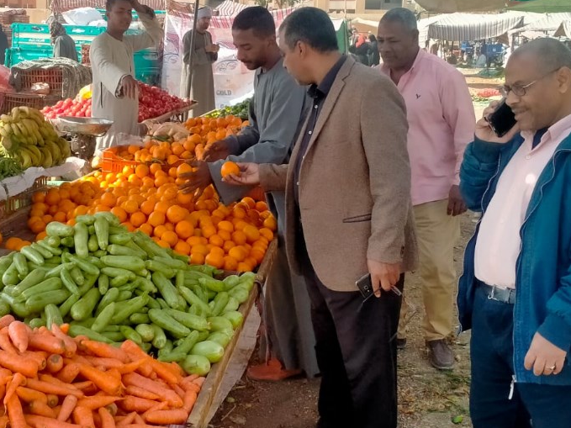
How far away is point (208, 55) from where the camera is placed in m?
10.3

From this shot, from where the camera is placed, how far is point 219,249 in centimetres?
402

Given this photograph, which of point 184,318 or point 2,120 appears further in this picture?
point 2,120

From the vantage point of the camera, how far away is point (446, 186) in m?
4.72

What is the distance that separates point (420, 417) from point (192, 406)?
2147 millimetres

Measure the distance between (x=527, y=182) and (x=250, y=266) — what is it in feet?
6.13

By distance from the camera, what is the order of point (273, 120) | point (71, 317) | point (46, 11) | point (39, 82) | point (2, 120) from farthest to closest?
point (46, 11)
point (39, 82)
point (2, 120)
point (273, 120)
point (71, 317)

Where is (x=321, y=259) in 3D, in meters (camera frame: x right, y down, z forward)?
(0.16, 0.21, 3.13)

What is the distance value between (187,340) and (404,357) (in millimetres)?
2546

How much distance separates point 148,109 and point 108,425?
634cm

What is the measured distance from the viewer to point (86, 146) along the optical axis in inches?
287

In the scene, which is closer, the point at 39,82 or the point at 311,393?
the point at 311,393

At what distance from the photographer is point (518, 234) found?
101 inches

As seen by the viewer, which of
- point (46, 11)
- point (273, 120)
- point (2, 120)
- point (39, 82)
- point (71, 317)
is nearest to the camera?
point (71, 317)

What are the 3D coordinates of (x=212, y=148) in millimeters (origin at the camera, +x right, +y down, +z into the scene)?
(-491, -439, 4451)

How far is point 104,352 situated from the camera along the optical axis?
2626 mm

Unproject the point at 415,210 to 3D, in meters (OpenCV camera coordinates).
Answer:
(0.88, -0.02, 4.76)

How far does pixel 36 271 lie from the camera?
313 centimetres

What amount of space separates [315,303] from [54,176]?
3293mm

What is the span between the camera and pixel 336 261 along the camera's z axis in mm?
3090

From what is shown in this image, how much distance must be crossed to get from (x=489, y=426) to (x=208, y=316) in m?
1.34

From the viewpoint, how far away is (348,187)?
9.96ft

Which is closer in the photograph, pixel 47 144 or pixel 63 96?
pixel 47 144
